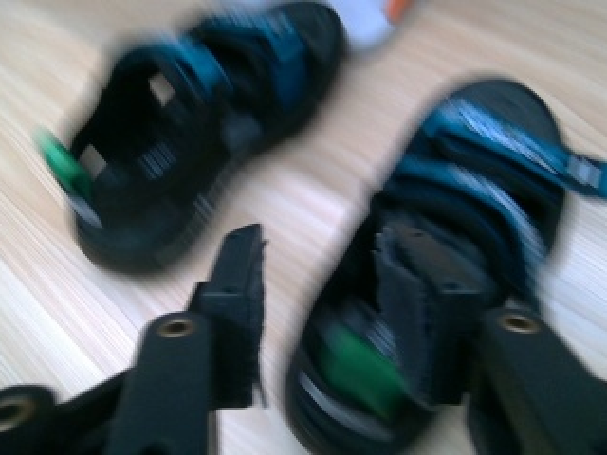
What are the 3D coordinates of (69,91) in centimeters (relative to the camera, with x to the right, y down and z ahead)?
(-16.7, -9.7, 28.7)

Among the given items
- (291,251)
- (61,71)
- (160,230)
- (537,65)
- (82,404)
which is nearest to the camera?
(82,404)

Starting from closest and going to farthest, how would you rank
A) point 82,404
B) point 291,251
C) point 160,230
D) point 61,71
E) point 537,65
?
point 82,404 → point 160,230 → point 291,251 → point 537,65 → point 61,71

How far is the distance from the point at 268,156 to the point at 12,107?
0.200 m

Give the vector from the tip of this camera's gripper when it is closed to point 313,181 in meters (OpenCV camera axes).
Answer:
(0.001, -0.033, 0.123)

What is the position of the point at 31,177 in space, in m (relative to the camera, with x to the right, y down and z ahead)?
(-0.179, -0.033, 0.263)

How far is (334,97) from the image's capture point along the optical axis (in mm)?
255

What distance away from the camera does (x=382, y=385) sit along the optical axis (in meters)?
0.151

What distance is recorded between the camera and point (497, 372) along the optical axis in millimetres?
61

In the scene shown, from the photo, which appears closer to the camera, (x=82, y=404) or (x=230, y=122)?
(x=82, y=404)

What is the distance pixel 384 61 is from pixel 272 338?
0.182m

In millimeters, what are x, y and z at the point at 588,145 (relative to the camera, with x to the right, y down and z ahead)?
(152, -44, 223)

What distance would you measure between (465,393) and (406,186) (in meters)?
0.107

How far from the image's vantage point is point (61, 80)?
0.292m

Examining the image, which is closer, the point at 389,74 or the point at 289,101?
the point at 289,101

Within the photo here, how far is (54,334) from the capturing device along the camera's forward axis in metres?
0.221

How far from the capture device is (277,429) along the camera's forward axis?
19.0 cm

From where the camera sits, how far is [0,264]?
0.792 feet

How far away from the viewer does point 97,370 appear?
0.210 metres

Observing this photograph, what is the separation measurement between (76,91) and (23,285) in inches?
5.53

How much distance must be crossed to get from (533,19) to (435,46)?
62 mm

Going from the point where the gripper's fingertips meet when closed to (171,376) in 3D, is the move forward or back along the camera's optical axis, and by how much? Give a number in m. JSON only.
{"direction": "back", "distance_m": 0.057}

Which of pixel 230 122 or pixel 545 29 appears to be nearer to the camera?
pixel 230 122

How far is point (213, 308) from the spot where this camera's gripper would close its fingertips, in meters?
0.047

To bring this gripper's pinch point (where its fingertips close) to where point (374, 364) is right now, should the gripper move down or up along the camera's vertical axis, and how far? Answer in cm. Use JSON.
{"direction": "down", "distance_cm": 4.4}

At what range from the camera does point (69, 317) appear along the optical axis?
223 millimetres

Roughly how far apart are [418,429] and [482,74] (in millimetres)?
201
